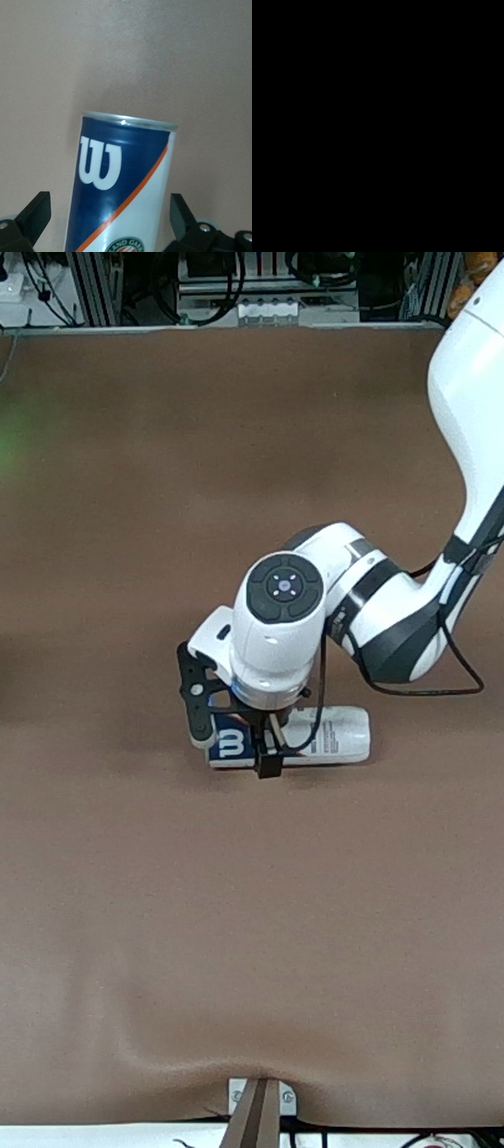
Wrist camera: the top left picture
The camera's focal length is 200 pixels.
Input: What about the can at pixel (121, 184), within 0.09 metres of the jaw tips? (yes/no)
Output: Yes
